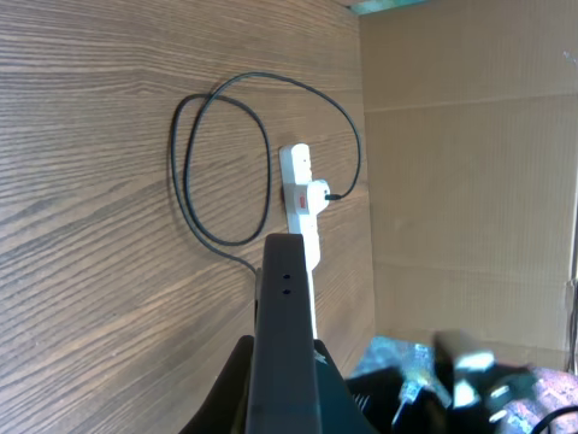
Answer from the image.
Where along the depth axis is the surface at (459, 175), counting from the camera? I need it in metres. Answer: 0.856
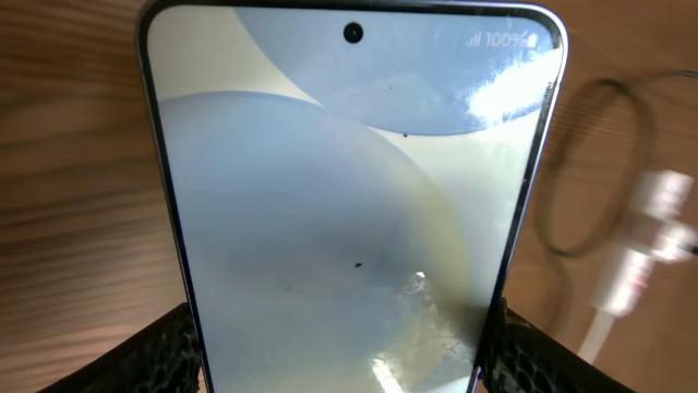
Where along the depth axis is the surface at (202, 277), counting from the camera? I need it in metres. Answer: 0.080
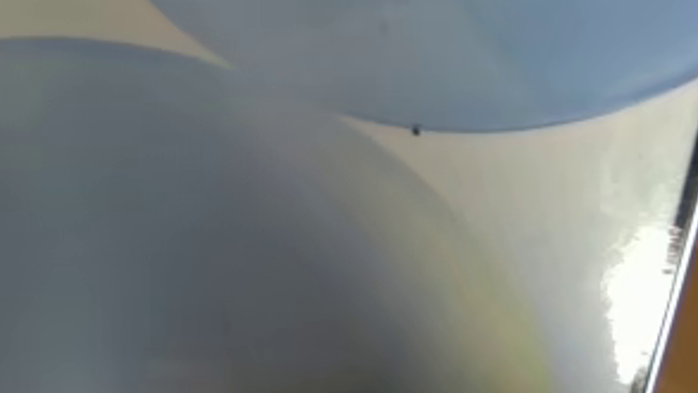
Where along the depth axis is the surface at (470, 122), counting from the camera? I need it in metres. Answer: 0.070
